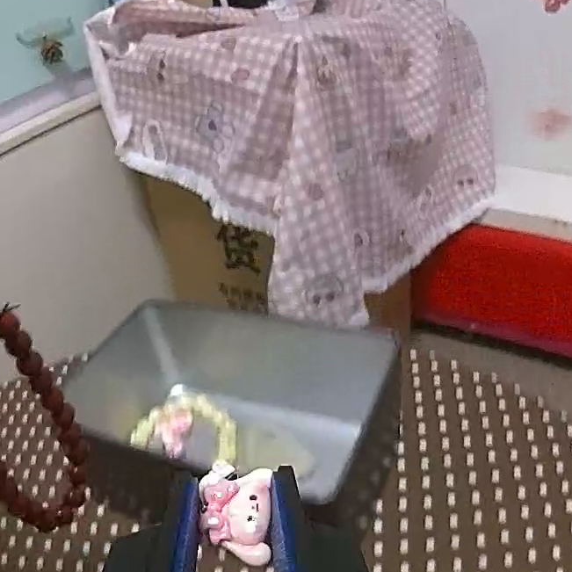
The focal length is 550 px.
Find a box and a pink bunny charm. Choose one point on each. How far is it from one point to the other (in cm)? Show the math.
Box: at (217, 262), depth ≈ 111.5 cm
Pink bunny charm: at (236, 508), depth ≈ 12.4 cm
Offset across the image ≈ 24.3 cm
Depth offset = 111.5 - 12.4 = 99.1 cm
Distance = sqrt(offset across the image^2 + depth offset^2) = sqrt(24.3^2 + 99.1^2) = 102.0 cm
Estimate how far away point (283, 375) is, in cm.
28.6
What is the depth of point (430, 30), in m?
0.931
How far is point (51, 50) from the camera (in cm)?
91.3
